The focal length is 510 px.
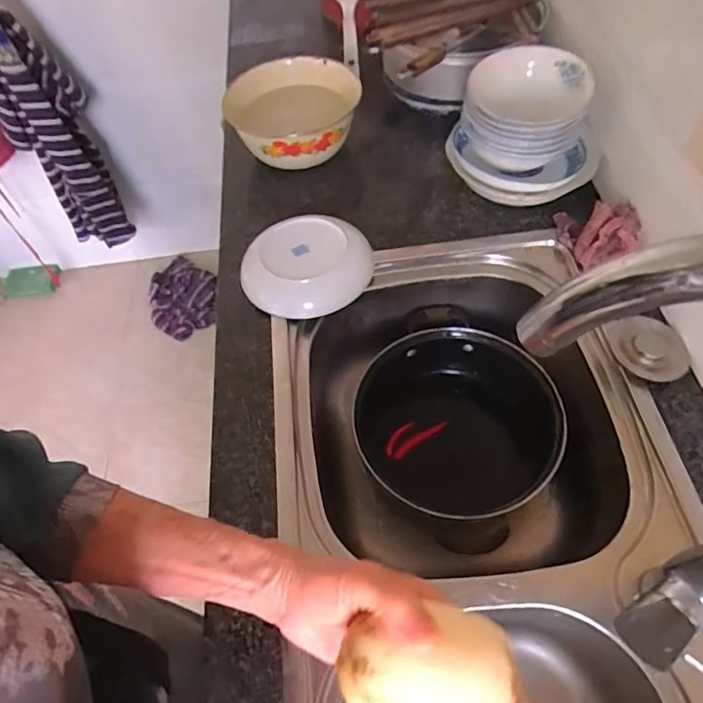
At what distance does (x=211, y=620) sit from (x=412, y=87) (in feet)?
2.596

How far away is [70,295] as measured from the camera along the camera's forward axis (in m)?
1.614

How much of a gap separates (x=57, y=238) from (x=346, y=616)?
1689mm

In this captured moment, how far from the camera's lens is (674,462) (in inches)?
20.57

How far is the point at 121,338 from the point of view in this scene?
1.550 metres

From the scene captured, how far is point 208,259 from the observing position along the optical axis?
1.662 m

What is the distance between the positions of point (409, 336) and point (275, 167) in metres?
0.338

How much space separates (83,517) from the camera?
0.303m

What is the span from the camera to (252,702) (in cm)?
41.7

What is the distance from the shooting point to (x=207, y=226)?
1705mm

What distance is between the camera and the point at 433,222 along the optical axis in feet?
2.427

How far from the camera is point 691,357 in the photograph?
1.839 feet

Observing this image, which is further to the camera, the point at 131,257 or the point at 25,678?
the point at 131,257

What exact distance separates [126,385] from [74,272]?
0.490 m

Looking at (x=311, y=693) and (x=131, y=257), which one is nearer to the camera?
(x=311, y=693)

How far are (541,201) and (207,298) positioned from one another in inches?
42.93

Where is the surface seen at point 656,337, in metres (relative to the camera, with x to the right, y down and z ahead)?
(0.337, -0.015, 0.574)

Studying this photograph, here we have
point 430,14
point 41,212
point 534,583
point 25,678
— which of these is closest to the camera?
point 25,678

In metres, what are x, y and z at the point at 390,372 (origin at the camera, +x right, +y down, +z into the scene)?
(0.055, 0.032, 0.727)

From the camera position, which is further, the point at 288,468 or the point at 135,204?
the point at 135,204

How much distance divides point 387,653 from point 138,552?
16.8 cm

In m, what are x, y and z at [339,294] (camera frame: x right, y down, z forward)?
(-0.015, -0.069, 0.628)

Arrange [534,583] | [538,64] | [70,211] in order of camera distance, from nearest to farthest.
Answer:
[534,583] < [538,64] < [70,211]
